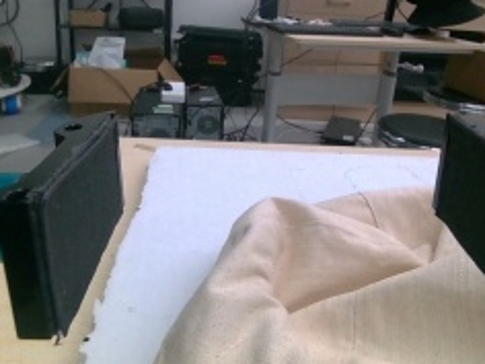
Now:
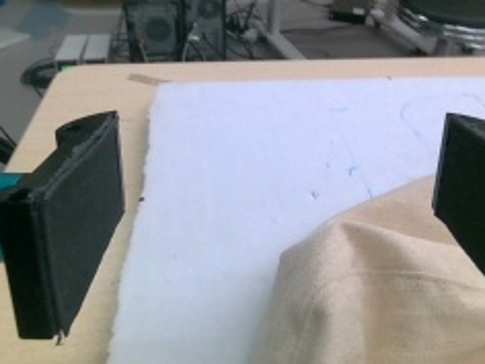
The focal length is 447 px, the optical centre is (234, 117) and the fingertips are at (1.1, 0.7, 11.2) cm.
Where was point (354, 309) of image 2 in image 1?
[269, 244]
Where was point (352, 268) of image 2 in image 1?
[274, 218]
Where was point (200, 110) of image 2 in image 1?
[189, 164]
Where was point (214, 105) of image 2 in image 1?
[199, 161]
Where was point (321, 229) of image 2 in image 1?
[257, 202]
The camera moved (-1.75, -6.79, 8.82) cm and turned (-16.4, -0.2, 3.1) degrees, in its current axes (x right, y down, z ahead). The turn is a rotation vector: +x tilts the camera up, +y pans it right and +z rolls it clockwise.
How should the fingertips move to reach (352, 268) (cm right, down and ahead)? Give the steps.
In image 1: (274, 218)
Lens distortion: small
Without the rotation = (274, 218) rotated by (16.4, 0.2, -3.1) degrees = (277, 86)
Disparity in y = 86 - 268 = -182 px
Pixels from centre = 86 - 117 = -31 px
Depth = (focal length * move down - pixels from centre * move ahead) / disparity = (447 * (-6.79) - (-31) * 8.82) / (-182) = (-3035.13 - (-273.42)) / (-182) = -2761.71 / (-182) = 15.2 cm
Right of the camera = (x - centre x) * depth / focal length = (352 - 234) * 15.2 / 447 = 4.0 cm
Down from the camera = (y - centre y) * depth / focal length = (268 - 117) * 15.2 / 447 = 5.1 cm
From the fingertips = (right, down, depth) - fingertips = (4.0, 5.1, 15.2) - (1.1, 0.7, 11.2) = (2.9, 4.4, 4.0) cm
If I closed now, would that point be between the fingertips? no
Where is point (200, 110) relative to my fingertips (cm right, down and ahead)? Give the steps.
In image 1: (189, 164)
Lens distortion: small
Without the rotation = (189, 164) rotated by (16.4, 0.2, -3.1) degrees = (189, 37)
Disparity in y = 37 - 110 = -73 px
Pixels from centre = 37 - 117 = -80 px
Depth = (focal length * move down - pixels from centre * move ahead) / disparity = (447 * (-6.79) - (-80) * 8.82) / (-73) = (-3035.13 - (-705.6)) / (-73) = -2329.53 / (-73) = 31.9 cm
Right of the camera = (x - centre x) * depth / focal length = (200 - 234) * 31.9 / 447 = -2.4 cm
Down from the camera = (y - centre y) * depth / focal length = (110 - 117) * 31.9 / 447 = -0.5 cm
From the fingertips = (right, down, depth) - fingertips = (-2.4, -0.5, 31.9) - (1.1, 0.7, 11.2) = (-3.5, -1.2, 20.7) cm
If I closed now, would that point be between the fingertips? no
